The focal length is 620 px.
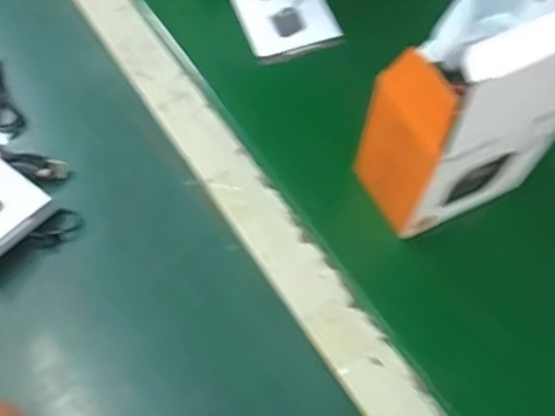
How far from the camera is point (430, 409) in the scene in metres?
0.384

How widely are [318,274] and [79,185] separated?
17.9cm

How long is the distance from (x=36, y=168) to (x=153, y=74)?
116 millimetres

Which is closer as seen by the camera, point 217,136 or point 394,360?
point 394,360

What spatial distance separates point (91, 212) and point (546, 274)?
41.6cm

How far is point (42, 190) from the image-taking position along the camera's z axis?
0.430m

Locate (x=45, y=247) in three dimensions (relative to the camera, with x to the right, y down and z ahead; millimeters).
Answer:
(-157, 27, 413)

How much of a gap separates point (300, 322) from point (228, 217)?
0.283ft

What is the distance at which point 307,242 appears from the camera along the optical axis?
426 mm

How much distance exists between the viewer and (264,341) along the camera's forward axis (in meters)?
0.403

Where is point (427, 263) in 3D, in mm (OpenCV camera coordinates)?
(147, 55, 627)

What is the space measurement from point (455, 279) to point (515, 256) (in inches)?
2.31

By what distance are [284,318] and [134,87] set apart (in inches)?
8.32

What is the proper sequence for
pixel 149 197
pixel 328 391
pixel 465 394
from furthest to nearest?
pixel 465 394 > pixel 149 197 > pixel 328 391

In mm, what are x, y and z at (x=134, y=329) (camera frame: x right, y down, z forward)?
(-95, 80, 411)

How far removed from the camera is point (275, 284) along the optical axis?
1.355 feet

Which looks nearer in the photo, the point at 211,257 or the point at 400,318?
the point at 211,257

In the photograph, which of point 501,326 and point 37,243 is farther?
point 501,326

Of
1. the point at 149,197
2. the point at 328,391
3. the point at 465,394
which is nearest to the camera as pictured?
the point at 328,391

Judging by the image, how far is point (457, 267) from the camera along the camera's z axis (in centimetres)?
62.0

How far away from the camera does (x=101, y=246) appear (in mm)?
420

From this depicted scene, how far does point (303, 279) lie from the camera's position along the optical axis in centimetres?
41.4

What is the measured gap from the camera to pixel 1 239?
395 mm
